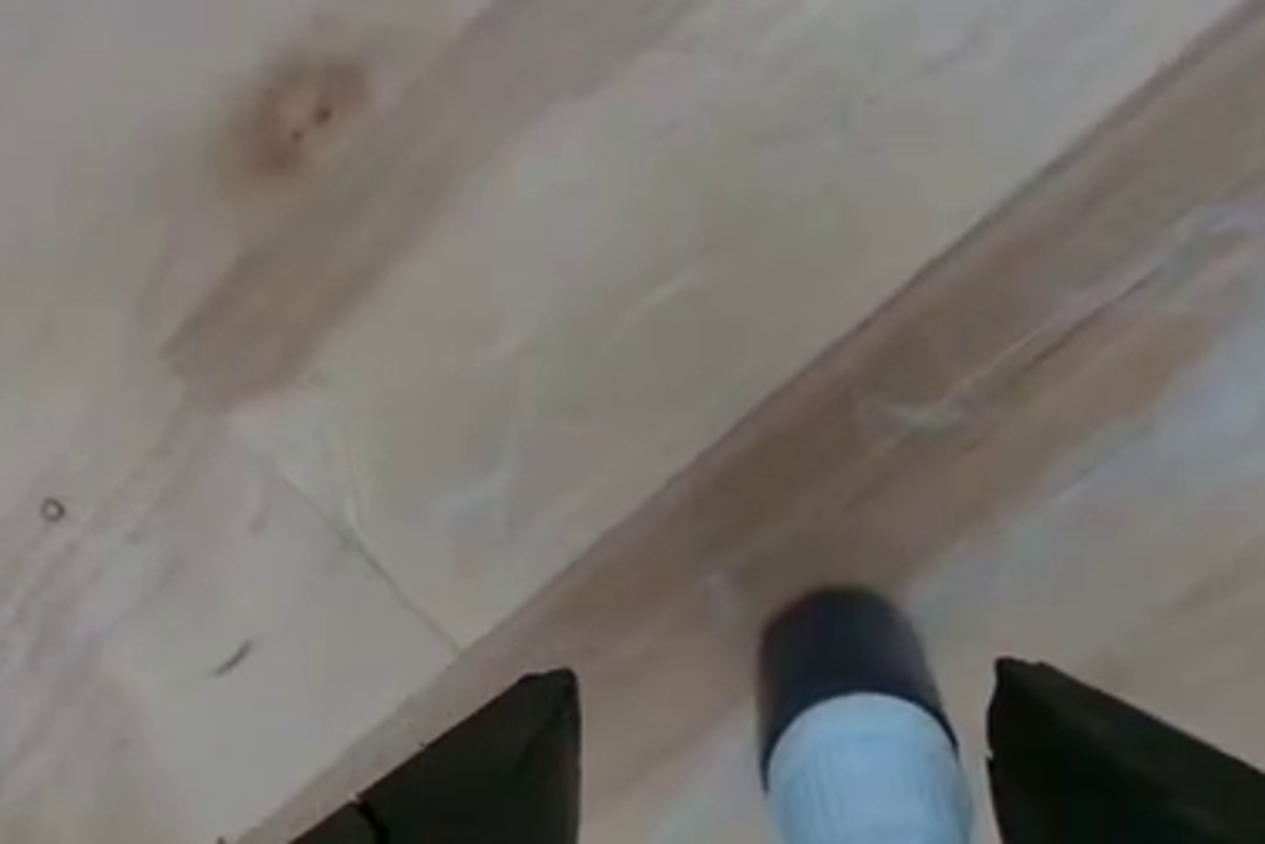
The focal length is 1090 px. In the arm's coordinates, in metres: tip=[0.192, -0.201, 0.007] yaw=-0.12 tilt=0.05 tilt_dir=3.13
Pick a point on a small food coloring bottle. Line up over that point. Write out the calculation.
Small food coloring bottle: pixel (866, 778)
Going straight down, the gripper lands at: (775, 691)
Gap right in the picture ≈ 0.007 m
Gap up in the picture ≈ 0.001 m
Picture right, in the arm's axes = (cos(yaw), sin(yaw)) = (cos(-0.12), sin(-0.12)) = (0.993, -0.120)
Picture up, in the arm's axes = (-sin(yaw), cos(yaw)) = (0.120, 0.993)
Move = gap right · picture right + gap up · picture up = 0.007 · (0.993, -0.120) + 0.001 · (0.120, 0.993) = (0.007, 0.000) m
Goal = tip + move = (0.192, -0.201) + (0.007, 0.000) = (0.199, -0.201) m
Distance to move = √(0.007² + 0.000²) = 0.007 m
Already lined up (within 0.02 m)? 0.007 < 0.02, so yes
